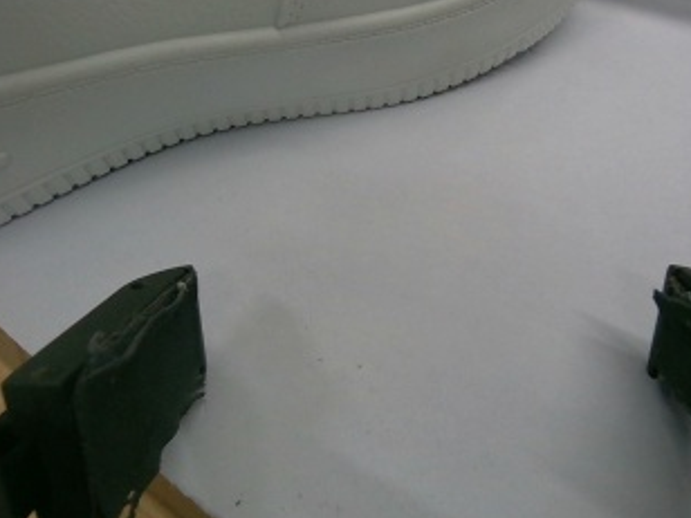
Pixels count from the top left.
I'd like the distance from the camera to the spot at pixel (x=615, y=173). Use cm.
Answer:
roughly 12.9 centimetres
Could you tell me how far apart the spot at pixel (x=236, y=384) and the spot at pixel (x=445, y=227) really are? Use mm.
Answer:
roughly 61 millimetres
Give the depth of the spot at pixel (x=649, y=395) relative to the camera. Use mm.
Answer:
roughly 91 millimetres
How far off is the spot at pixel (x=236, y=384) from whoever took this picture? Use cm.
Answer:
roughly 10.1 centimetres
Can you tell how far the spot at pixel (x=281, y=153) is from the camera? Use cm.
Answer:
roughly 14.1 centimetres
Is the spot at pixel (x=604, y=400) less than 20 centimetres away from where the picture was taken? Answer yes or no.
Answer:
yes
